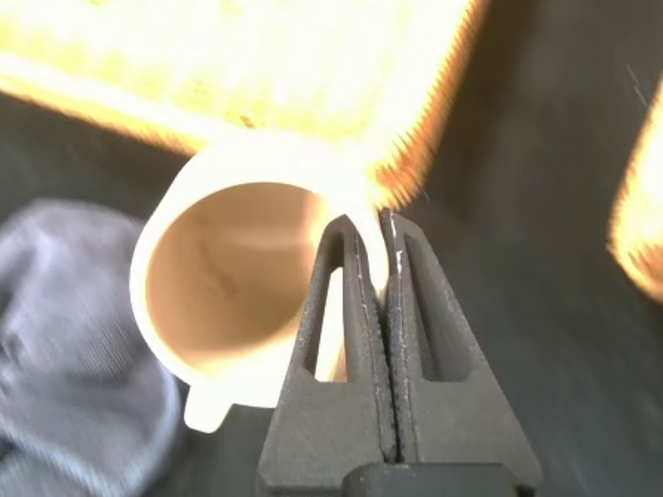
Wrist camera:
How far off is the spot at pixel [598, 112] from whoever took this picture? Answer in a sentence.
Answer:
The distance from the camera to the spot at pixel [598, 112] is 22.3 cm.
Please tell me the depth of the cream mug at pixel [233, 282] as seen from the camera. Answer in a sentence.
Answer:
The camera depth at the cream mug at pixel [233, 282] is 13.4 cm.
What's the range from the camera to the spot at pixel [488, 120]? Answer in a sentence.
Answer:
Measured from the camera, the spot at pixel [488, 120] is 23.3 cm away.
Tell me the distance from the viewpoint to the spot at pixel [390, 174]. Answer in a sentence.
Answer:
The spot at pixel [390, 174] is at a depth of 20.2 cm.
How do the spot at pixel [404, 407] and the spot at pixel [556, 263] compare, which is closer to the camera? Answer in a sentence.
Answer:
From the camera's viewpoint, the closer of the spot at pixel [404, 407] and the spot at pixel [556, 263] is the spot at pixel [404, 407].
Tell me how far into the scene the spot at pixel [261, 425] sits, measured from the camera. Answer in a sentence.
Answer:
The distance between the lens and the spot at pixel [261, 425] is 23.7 cm.
